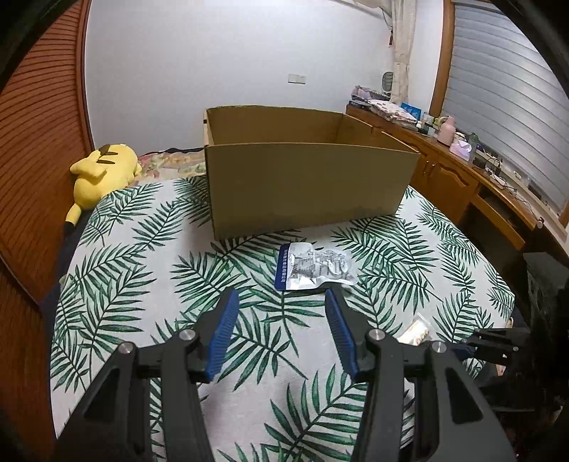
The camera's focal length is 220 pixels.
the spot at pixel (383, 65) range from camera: 165.0 centimeters
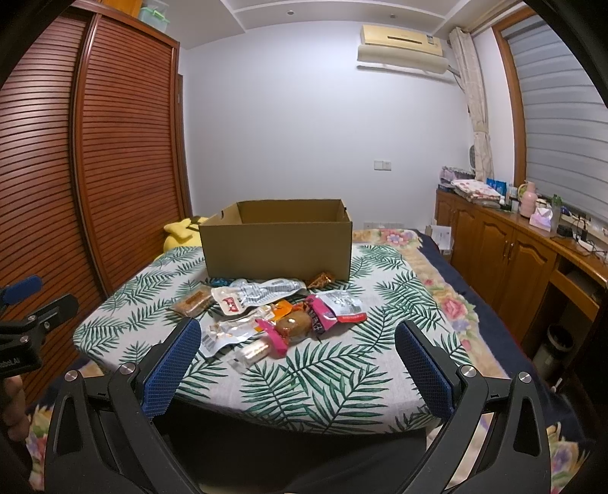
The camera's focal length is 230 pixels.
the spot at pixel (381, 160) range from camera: 198.2 centimeters
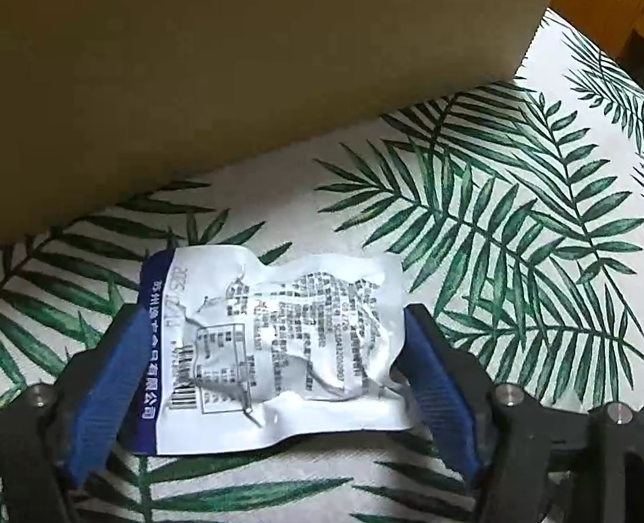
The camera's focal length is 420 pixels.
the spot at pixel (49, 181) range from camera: 11.1 centimeters
